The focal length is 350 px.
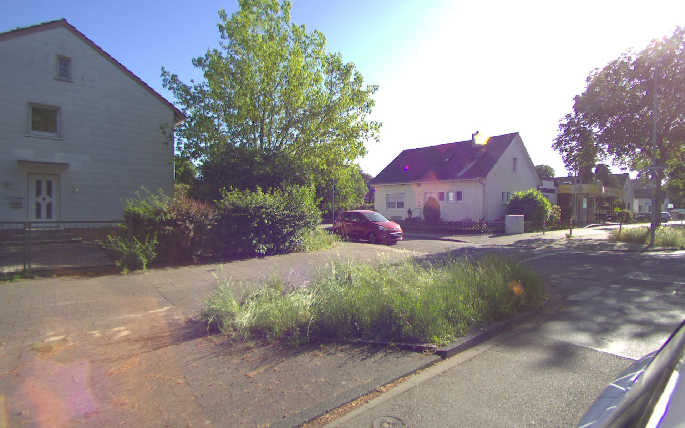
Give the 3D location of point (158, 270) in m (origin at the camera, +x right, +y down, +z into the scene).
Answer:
(-4.00, 1.29, 7.89)

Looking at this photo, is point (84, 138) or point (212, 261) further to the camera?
point (84, 138)

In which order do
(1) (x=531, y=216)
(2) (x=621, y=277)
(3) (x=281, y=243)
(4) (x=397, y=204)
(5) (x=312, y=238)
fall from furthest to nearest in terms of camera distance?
(4) (x=397, y=204) > (1) (x=531, y=216) > (5) (x=312, y=238) > (3) (x=281, y=243) > (2) (x=621, y=277)

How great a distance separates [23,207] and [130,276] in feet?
33.6

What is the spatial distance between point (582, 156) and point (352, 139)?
13.4 meters

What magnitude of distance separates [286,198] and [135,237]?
3925 mm

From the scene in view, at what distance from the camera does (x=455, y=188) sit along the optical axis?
1023 inches

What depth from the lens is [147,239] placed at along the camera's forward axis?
827 centimetres

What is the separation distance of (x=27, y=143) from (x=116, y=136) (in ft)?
9.87

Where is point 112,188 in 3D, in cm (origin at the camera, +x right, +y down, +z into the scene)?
(-988, -93, 1552)

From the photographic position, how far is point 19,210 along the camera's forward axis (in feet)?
44.5

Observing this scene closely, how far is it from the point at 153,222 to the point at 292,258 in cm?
351

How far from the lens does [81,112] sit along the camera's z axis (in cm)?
1483

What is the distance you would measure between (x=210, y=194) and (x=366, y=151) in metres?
8.06

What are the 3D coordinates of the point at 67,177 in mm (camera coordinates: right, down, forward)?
(-11090, -1271, 14530)

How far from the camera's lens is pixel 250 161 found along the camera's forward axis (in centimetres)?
1290

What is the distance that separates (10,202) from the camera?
44.1ft

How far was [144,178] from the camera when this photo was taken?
643 inches

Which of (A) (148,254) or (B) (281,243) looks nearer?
(A) (148,254)

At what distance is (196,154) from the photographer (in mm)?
14857

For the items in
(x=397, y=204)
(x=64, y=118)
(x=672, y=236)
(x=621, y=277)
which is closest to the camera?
(x=621, y=277)

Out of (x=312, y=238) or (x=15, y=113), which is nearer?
(x=312, y=238)

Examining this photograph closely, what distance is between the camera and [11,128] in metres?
13.5
